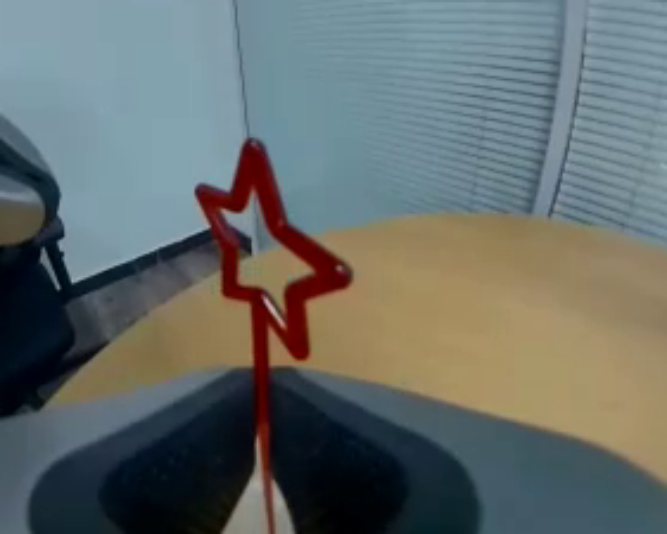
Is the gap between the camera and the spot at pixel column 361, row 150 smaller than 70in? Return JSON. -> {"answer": true}
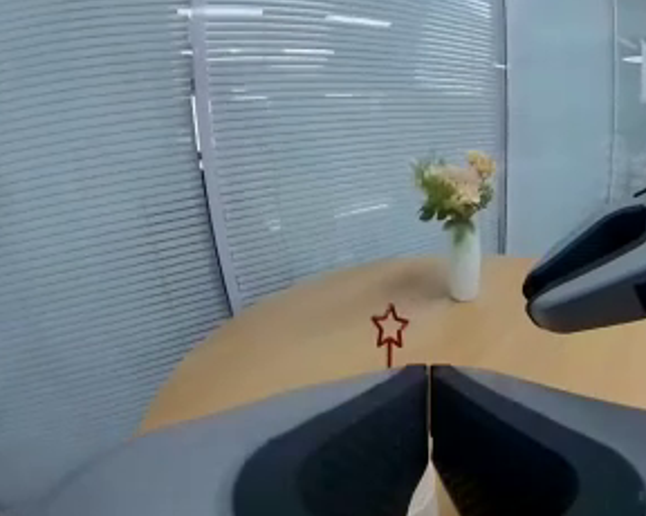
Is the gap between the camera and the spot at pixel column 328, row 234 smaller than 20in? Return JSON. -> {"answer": false}
